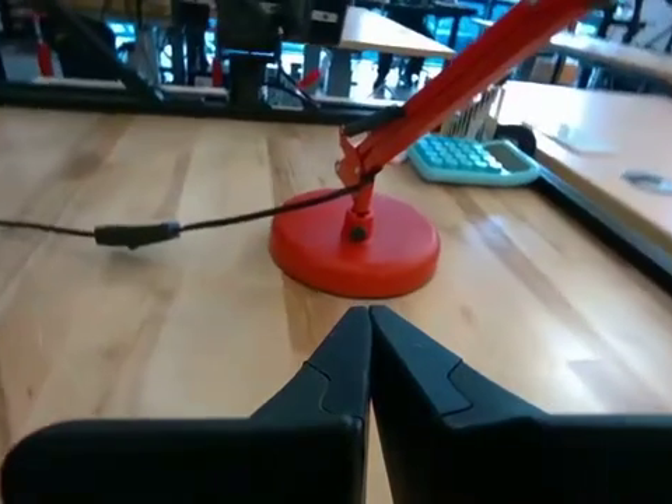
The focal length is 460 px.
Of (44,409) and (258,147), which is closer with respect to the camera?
(44,409)

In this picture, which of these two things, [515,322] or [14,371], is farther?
[515,322]

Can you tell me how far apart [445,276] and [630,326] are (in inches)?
5.76

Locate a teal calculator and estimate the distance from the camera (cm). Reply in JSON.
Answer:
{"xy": [473, 157], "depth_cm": 57.1}

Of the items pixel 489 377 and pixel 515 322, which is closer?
pixel 489 377

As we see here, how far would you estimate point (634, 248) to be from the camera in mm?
435

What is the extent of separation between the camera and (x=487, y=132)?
2.189 ft

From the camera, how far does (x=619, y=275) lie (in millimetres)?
414

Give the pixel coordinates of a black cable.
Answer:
(221,221)

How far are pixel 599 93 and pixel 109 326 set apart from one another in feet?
4.636

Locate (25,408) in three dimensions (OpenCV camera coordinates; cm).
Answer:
(-16.0, 8.0, 23.2)

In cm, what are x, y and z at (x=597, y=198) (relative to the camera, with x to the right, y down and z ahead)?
(34.4, -7.1, 59.0)

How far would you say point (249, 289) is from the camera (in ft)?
1.108

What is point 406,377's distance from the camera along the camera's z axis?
0.072 meters

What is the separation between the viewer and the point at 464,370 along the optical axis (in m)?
0.072

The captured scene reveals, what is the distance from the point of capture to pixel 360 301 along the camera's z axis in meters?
0.339

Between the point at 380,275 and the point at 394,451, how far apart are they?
0.844ft

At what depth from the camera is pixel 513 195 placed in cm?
55.1

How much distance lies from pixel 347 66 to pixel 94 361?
1890 mm
